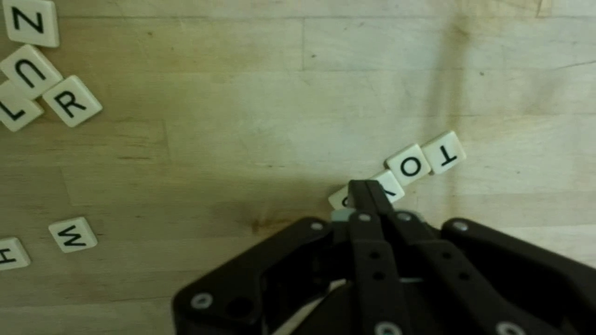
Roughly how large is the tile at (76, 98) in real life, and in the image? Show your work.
True size ~ 1.9 cm
Edge pixels: (57, 114), (88, 89)
Size in the image = sqrt((88 - 57)**2 + (114 - 89)**2) = 40 px
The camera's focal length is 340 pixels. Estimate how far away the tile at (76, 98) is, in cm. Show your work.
Distance from the camera = focal length * true size / size in the image = 340 * 1.9 / 40 = 16.1 cm
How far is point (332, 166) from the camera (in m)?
0.184
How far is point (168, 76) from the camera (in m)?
0.160
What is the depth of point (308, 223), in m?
0.120
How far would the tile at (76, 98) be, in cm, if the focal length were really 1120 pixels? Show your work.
Distance from the camera = focal length * true size / size in the image = 1120 * 1.9 / 40 = 53.2 cm
